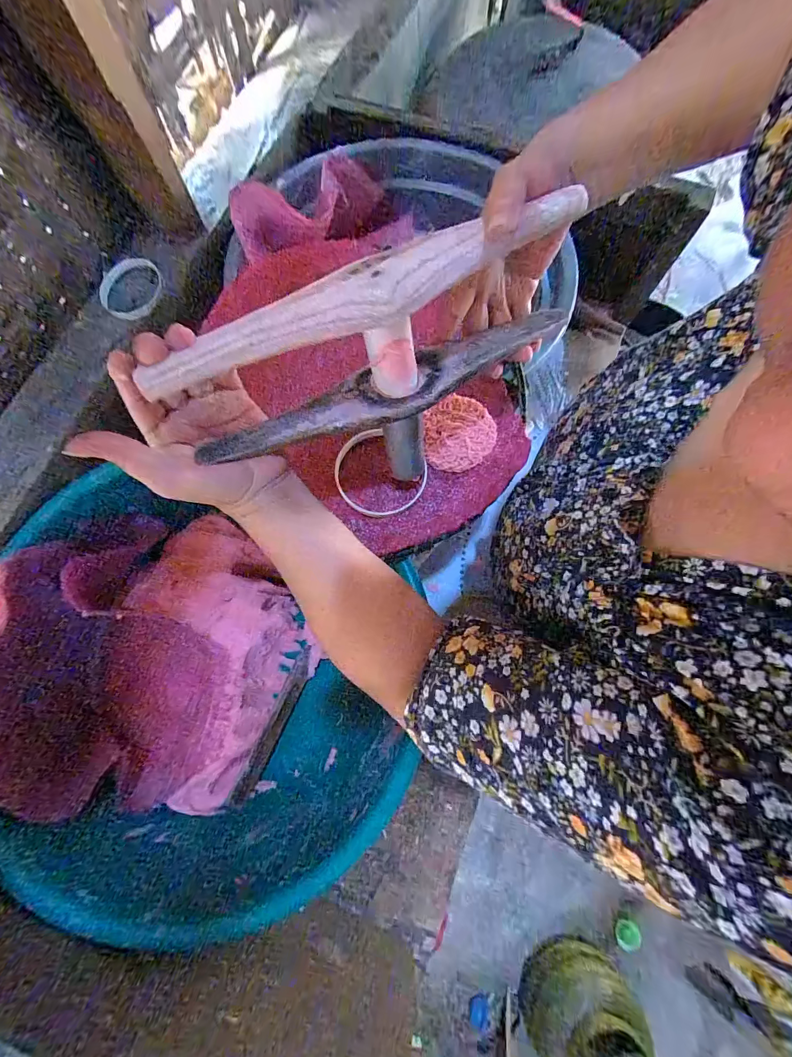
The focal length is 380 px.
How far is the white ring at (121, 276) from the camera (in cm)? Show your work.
Edge pixels: (98, 289), (163, 289)
Real size ~ 8.9 cm
Size in the image = 163 - 98 = 65 px
Depth = focal length * real size / size in the image = 380 * 8.9 / 65 = 52.0 cm
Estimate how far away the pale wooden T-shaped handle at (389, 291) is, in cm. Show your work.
Edge pixels: (135, 379), (584, 214)
Real size ~ 31.3 cm
Size in the image = sqrt((584 - 135)**2 + (379 - 214)**2) = 478 px
Depth = focal length * real size / size in the image = 380 * 31.3 / 478 = 24.9 cm
